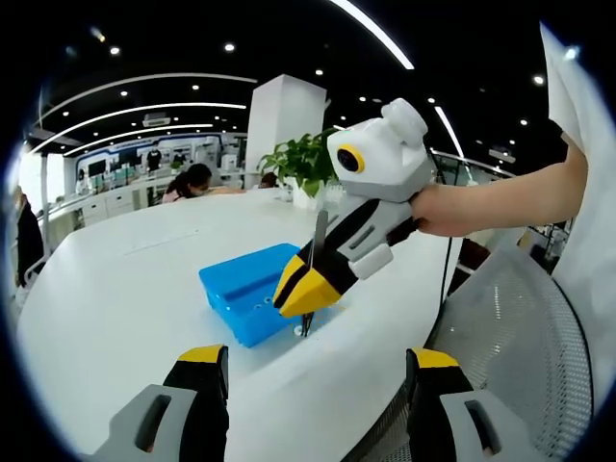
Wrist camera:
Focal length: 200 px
From where the camera is, is the surface at (251, 333) the more distant one compared to the surface at (290, 95)?
(1) No (2) Yes
Answer: 1
Who's closer to the camera, the surface at (377, 289) or the surface at (249, 143)?
(1) the surface at (377, 289) (2) the surface at (249, 143)
Answer: 1
Quick one: the surface at (399, 249) or the surface at (346, 254), which is farther out from the camera?
(1) the surface at (399, 249) (2) the surface at (346, 254)
Answer: 1
Camera-to-surface at (205, 382) range?
(1) 61 mm (2) 277 mm (3) 130 mm (4) 29 mm
Answer: 1
